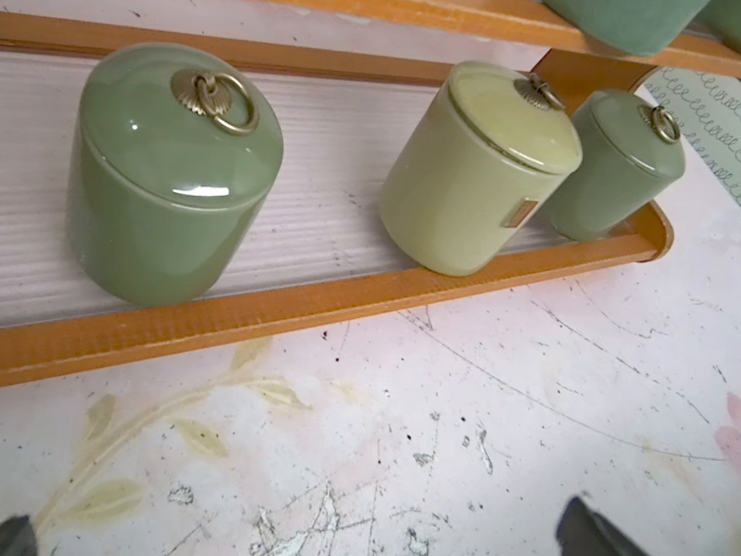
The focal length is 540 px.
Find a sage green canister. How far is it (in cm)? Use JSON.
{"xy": [177, 145], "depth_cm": 17.9}
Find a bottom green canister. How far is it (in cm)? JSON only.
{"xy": [631, 136], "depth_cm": 33.8}
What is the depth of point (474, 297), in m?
0.351
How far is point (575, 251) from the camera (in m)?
0.384
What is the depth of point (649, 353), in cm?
39.6
